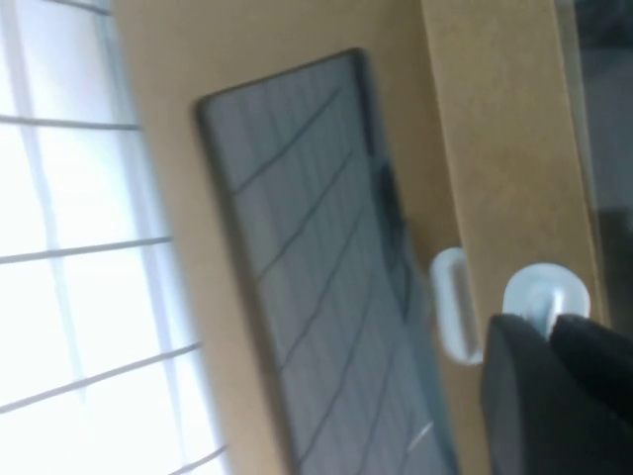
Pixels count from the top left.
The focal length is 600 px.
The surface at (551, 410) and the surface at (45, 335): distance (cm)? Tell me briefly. That's roughly 18.5 cm.
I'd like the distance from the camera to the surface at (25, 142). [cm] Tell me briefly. Its depth is about 21.9 cm.
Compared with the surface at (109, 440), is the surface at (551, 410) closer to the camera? Yes
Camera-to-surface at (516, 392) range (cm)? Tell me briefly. It's about 8.9 cm away.
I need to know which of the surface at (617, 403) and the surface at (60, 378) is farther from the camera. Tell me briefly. the surface at (60, 378)
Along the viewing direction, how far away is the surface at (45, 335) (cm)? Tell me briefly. It's 21.4 cm away.
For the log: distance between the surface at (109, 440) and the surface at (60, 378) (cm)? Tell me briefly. Around 3.2 cm.
